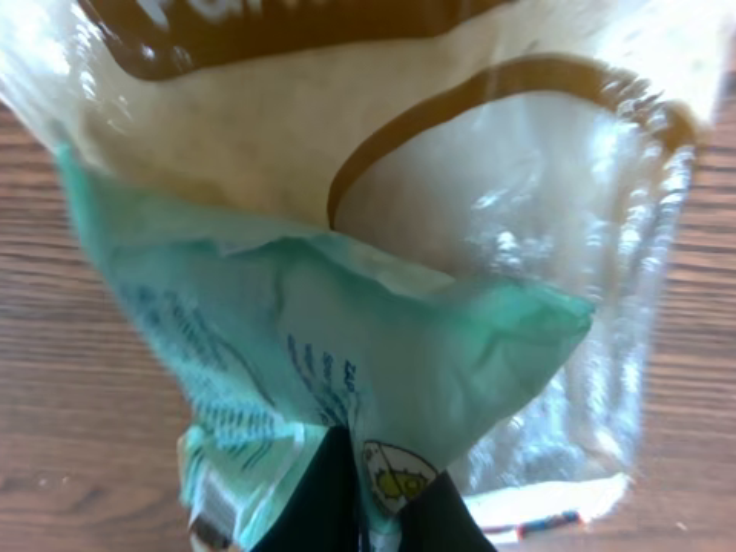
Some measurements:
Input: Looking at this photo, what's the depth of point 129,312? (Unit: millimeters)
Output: Roughly 149 mm.
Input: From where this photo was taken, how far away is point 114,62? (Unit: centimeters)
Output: 11.4 cm or so.
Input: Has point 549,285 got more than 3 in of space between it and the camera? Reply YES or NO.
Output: YES
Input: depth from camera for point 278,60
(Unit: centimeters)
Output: Around 11.0 cm.
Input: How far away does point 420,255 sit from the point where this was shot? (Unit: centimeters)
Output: Approximately 12.7 cm.
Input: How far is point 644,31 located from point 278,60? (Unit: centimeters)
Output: Straight line: 7.7 cm.
